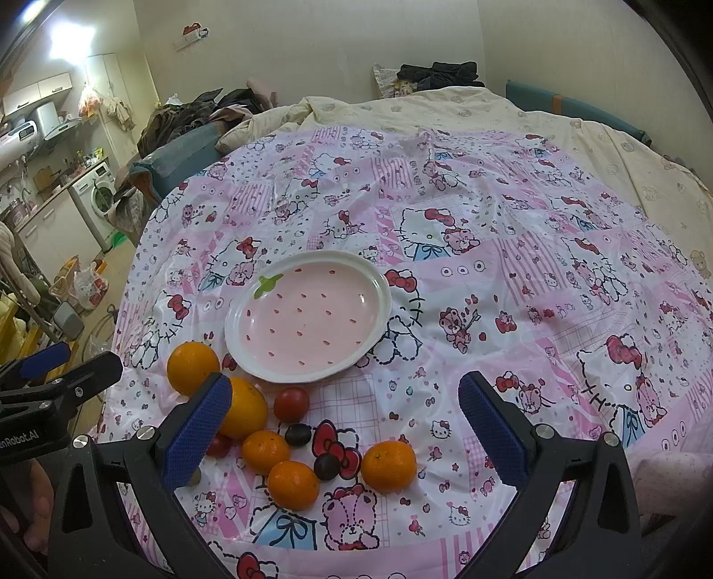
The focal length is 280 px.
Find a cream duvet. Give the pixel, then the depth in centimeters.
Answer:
[446,112], 91.4 centimeters

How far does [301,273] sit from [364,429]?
22.8 cm

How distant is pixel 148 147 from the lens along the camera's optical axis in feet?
2.272

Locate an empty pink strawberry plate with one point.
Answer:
(308,314)

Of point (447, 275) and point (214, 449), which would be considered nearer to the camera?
point (214, 449)

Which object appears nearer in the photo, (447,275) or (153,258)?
(447,275)

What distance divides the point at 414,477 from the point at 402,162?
0.562m

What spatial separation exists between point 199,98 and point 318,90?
667 millimetres

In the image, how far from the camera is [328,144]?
668 millimetres

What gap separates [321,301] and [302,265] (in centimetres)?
6.4

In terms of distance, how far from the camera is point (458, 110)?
2.926 ft

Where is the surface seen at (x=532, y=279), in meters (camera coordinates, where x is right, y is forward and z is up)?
(0.232, 0.285, 0.021)

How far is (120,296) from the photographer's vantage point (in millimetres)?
1310

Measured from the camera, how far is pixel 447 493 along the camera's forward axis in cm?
16.3

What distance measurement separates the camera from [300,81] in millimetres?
1178

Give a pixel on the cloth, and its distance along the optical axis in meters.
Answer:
(490, 250), 0.324 meters

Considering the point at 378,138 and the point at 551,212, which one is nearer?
the point at 551,212

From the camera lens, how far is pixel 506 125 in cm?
72.7

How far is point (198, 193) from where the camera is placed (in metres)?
0.518

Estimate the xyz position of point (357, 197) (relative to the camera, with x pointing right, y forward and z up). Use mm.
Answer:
(21, 464, 176)
